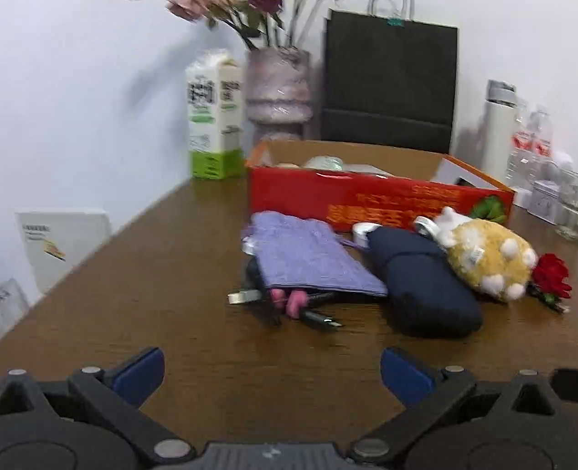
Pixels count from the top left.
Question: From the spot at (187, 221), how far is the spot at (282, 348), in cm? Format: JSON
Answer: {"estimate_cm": 24.3}

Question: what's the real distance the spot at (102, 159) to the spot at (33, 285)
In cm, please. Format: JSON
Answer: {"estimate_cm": 65.0}

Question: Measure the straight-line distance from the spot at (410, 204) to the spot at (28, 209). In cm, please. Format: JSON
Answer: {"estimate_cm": 112.2}

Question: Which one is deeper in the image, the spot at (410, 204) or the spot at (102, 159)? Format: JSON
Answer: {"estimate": "spot at (102, 159)"}

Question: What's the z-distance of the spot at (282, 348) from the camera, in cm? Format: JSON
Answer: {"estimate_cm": 20.8}

